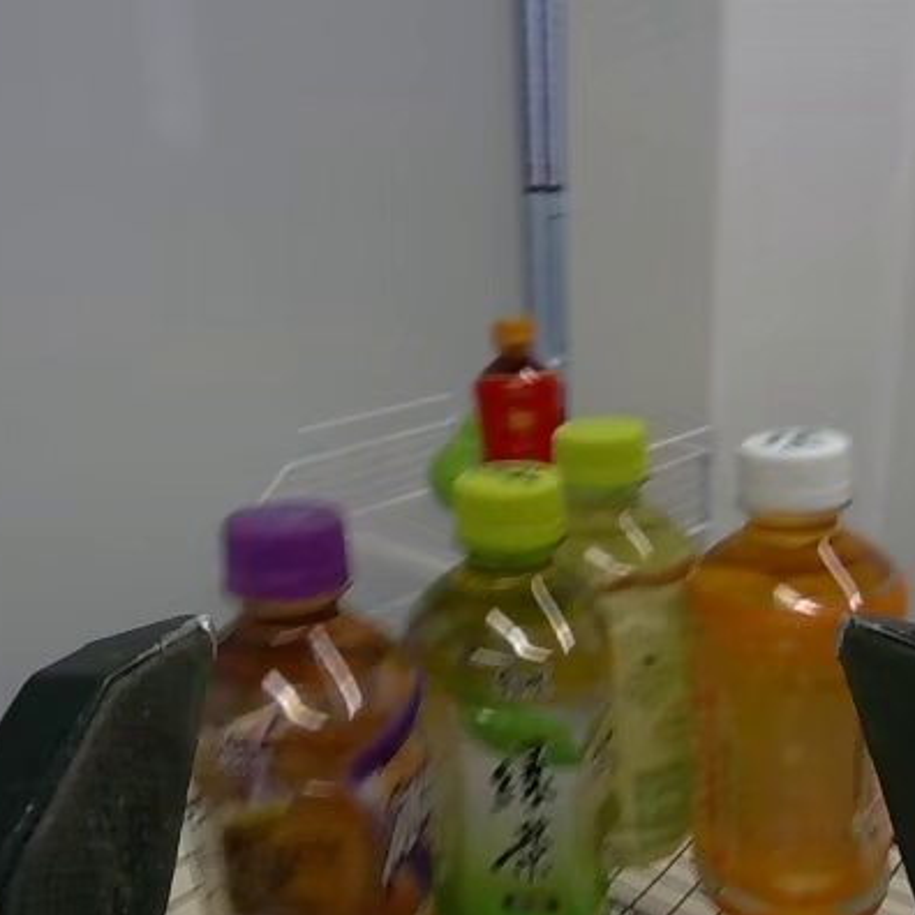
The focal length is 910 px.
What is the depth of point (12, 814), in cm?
6.2
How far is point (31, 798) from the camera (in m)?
0.064
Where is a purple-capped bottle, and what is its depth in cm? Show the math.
Pixel: (310, 763)
Edge pixels: (203, 805), (425, 794)
Apparent size = sqrt((425 - 203)^2 + (805 - 794)^2) = 222 px
Actual size ≈ 5.4 cm
Distance = focal length * actual size / apparent size = 910 * 5.4 / 222 = 22.1 cm
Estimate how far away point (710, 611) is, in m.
0.272
